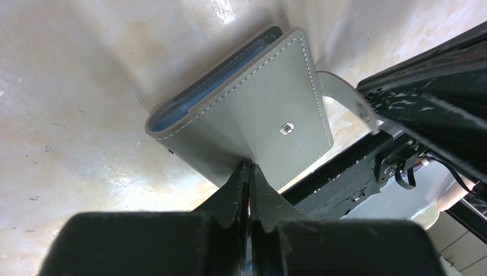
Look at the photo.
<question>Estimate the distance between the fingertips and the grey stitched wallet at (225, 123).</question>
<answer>0.046 m</answer>
